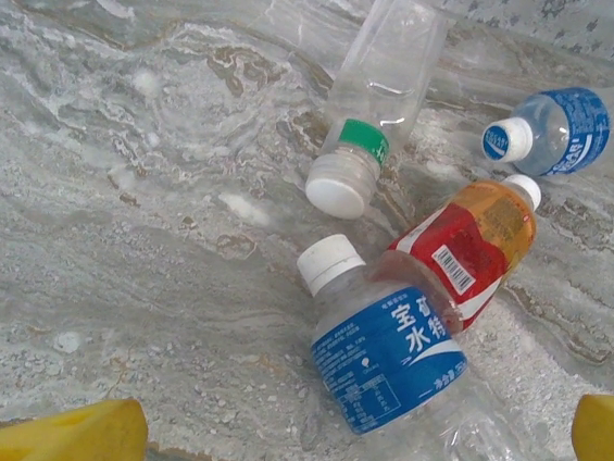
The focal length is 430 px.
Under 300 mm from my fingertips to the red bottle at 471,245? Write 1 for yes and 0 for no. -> 1
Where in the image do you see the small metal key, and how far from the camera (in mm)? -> not in this picture
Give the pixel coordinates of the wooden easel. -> no wooden easel visible
